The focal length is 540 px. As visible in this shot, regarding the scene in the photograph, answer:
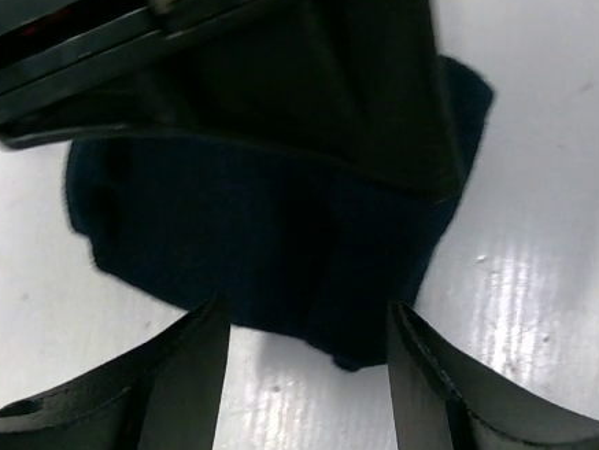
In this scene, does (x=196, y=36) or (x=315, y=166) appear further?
(x=315, y=166)

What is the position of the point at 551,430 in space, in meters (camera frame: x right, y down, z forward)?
(0.031, 0.025, 0.062)

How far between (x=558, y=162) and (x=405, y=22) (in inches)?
3.44

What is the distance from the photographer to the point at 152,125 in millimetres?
124

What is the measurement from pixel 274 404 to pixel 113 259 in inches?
2.95

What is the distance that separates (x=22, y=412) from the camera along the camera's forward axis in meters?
0.072

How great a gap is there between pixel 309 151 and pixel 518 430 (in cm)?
9.3

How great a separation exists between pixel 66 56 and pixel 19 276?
12.3 cm

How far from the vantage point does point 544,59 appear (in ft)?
0.558

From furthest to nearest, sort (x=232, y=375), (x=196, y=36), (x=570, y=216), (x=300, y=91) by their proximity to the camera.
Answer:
(x=232, y=375)
(x=570, y=216)
(x=300, y=91)
(x=196, y=36)

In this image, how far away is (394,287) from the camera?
174 millimetres

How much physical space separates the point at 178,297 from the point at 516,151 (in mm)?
122

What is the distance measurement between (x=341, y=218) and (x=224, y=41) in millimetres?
75

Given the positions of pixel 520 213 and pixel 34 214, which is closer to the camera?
pixel 520 213

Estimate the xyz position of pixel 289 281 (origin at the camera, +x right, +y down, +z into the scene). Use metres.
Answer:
(-0.003, 0.019, 0.178)

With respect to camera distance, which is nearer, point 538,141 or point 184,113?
point 184,113

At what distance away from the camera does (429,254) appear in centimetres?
17.5

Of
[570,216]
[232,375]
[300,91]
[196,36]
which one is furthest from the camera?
[232,375]

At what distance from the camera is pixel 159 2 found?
0.324ft

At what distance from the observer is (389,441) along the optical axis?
7.17 inches

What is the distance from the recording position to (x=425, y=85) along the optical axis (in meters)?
0.125

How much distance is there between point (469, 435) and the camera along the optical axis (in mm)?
63

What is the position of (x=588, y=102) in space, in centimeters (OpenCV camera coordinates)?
(9.3, -3.9, 16.8)
